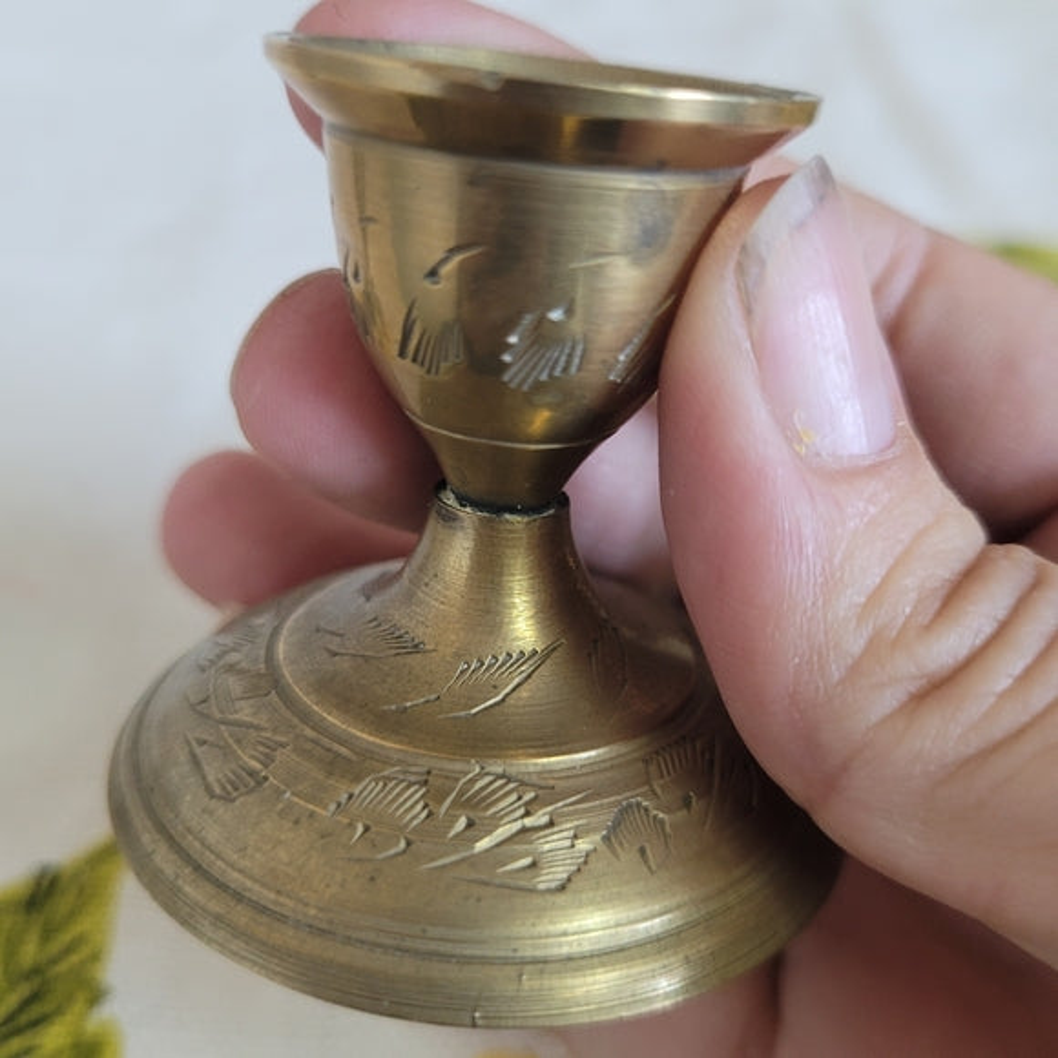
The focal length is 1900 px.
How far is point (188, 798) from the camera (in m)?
0.120
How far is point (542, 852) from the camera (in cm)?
11.5
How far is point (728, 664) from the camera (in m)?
0.119
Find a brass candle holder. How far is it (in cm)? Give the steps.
Position in the image: (484, 650)
Opposite edges: (447, 1022), (535, 59)
Apparent size = √((535 - 447)² + (1022 - 59)²) = 967 px
Real size ≈ 5.9 cm
Depth = focal length · real size / apparent size = 1900 · 5.9 / 967 = 11.6 cm
